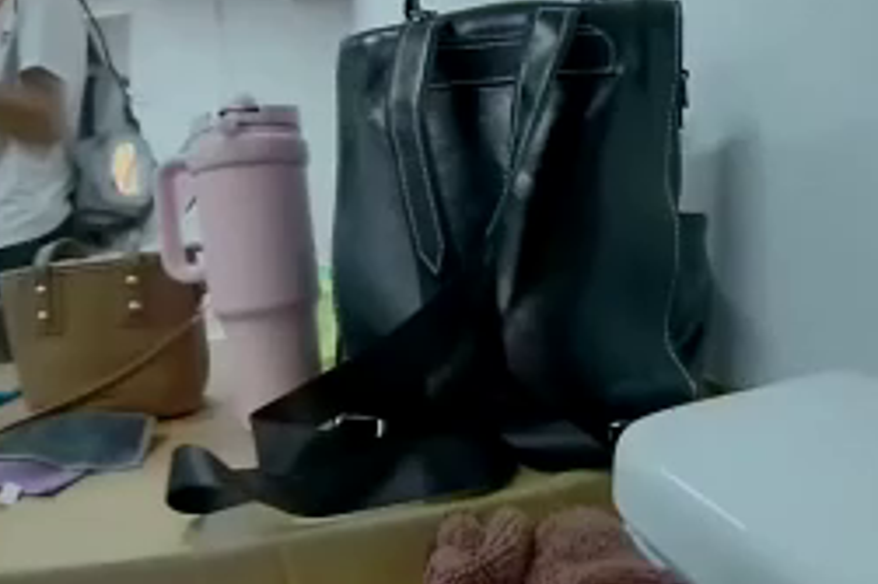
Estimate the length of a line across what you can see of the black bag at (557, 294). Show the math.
Physical size ≈ 25.9 cm
Opposite edges: (337, 205), (697, 352)
Size in the image = √((697 - 337)² + (352 - 205)²) = 389 px
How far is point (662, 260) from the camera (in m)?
0.31
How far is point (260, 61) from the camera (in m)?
3.26
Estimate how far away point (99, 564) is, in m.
0.20
